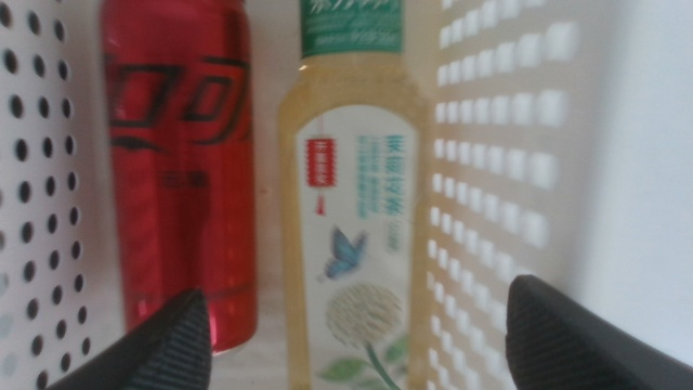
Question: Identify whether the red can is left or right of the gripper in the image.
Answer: left

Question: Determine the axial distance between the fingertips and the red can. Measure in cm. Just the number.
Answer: 6.8

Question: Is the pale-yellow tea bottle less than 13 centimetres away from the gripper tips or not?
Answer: yes

